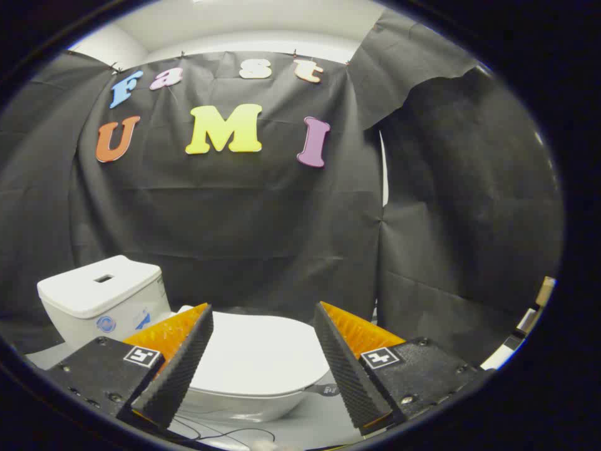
Operator: Locate any toilet lid and estimate the distance from the camera (mm).
Robot: (x=256, y=353), 425 millimetres
Operator: At which pixel can you see a wall, and how far away, in mm?
Robot: (x=238, y=219), 1000 millimetres
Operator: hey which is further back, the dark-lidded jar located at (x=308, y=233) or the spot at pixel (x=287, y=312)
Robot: not in this picture
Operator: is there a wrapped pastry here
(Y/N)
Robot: N
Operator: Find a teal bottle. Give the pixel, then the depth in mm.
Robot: no teal bottle visible
Operator: I'd like to know the distance between the spot at pixel (x=123, y=190) and the spot at pixel (x=150, y=169). I need it in mm. Leave out the unit.
Robot: 233
